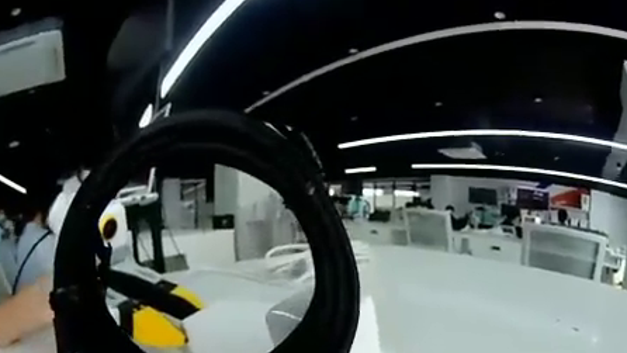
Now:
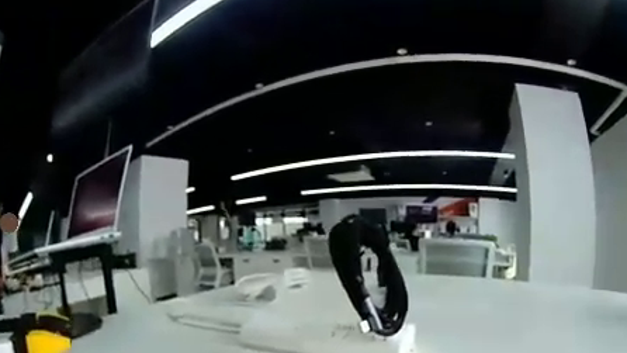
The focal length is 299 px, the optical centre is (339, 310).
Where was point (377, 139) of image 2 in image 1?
[486, 115]
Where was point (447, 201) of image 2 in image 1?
[559, 190]
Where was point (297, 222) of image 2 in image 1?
[407, 196]
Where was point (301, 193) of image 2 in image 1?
[412, 166]
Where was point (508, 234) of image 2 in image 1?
[619, 233]
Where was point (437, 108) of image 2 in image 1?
[545, 85]
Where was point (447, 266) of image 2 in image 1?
[552, 259]
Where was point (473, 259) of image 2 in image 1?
[580, 255]
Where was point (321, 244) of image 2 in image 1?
[421, 218]
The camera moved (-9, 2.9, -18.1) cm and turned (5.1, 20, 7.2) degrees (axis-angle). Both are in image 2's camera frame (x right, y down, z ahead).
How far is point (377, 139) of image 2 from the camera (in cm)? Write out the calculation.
Same point in image 1: (486, 115)
Lens distortion: too large to triangulate
Estimated depth: about 404.3 cm
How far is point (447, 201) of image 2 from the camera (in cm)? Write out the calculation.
Same point in image 1: (559, 190)
Lens distortion: too large to triangulate
Estimated depth: about 500.1 cm
